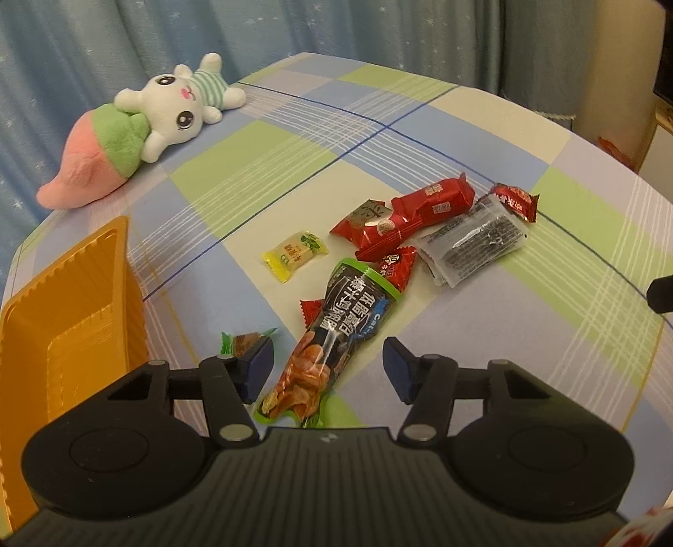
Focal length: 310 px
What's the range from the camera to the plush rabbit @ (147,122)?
36.9 centimeters.
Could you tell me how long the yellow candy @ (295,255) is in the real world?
4.6 centimeters.
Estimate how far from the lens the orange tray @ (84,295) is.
24.0 centimeters.
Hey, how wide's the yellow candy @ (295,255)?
2.5 centimeters.
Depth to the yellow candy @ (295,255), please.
23.8 centimeters.
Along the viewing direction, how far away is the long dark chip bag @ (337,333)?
17.3 centimeters.
